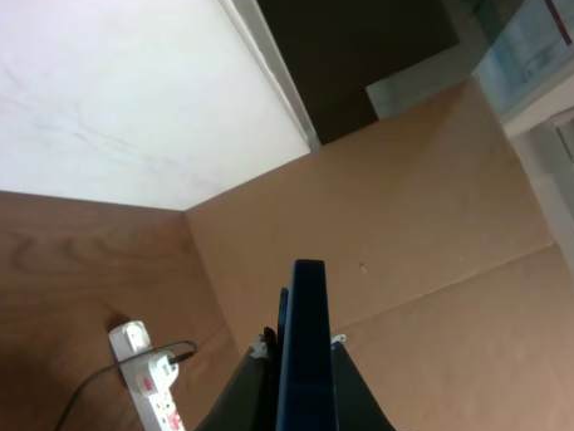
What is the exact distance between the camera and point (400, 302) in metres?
0.917

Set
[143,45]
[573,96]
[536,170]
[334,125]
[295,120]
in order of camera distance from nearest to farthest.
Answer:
[143,45] < [295,120] < [334,125] < [573,96] < [536,170]

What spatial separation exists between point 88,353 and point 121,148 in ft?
0.895

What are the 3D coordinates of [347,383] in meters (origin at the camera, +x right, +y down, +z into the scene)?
(0.011, 0.030, 0.071)

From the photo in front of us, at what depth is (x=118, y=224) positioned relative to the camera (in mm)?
749

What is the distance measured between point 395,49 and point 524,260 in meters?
0.539

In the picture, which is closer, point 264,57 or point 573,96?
point 264,57

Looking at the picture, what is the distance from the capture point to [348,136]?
0.956 metres

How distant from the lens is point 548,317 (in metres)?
0.840

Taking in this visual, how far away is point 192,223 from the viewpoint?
1.045m

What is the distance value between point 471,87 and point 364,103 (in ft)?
0.785

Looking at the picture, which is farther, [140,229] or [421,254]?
[421,254]

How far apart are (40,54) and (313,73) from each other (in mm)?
567

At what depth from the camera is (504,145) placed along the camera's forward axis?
86.9 centimetres

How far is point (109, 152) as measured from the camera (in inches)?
21.28

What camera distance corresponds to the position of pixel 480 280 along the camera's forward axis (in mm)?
876

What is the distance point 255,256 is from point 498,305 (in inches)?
22.07

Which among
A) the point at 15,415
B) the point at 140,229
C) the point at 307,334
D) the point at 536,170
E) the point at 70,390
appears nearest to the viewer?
the point at 307,334

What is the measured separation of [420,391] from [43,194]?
0.831m

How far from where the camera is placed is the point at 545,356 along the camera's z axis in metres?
0.839

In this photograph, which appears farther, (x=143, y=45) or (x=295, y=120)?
(x=295, y=120)

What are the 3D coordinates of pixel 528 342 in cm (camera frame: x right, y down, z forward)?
(51.8, 27.2, 84.9)

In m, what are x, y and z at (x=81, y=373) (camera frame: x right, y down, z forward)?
(-0.258, 0.199, 0.518)
